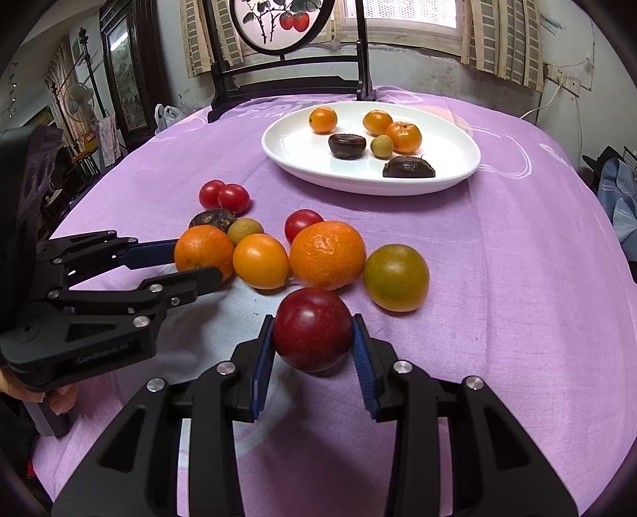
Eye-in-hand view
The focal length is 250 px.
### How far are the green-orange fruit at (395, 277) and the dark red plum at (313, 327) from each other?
2 inches

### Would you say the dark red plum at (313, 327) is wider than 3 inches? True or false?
false

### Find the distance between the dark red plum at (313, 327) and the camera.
4 inches

